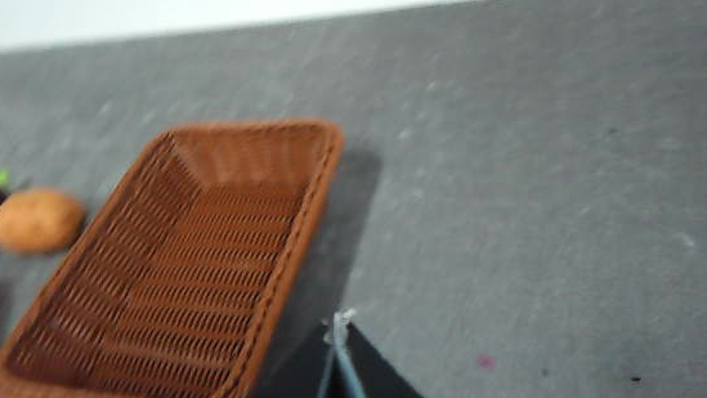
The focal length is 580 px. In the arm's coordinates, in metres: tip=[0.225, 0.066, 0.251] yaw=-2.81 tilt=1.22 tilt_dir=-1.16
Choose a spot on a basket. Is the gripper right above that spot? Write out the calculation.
Basket: at (178, 276)
Where the gripper would land: below the picture
Offset right in the picture ≈ -0.185 m
Offset up in the picture ≈ 0.251 m
Picture right, in the arm's axes = (cos(yaw), sin(yaw)) = (cos(-2.81), sin(-2.81)) = (-0.946, -0.326)
Picture up, in the arm's axes = (-sin(yaw), cos(yaw)) = (0.326, -0.946)
Move = offset right · picture right + offset up · picture up = -0.185 · (-0.946, -0.326) + 0.251 · (0.326, -0.946) = (0.257, -0.177) m
Goal = tip + move = (0.225, 0.066) + (0.257, -0.177) = (0.482, -0.111) m
Length of the move = √(0.257² + (-0.177)²) = 0.312 m
Lined up (within 0.02 m)? 0.312 ≥ 0.02, so no
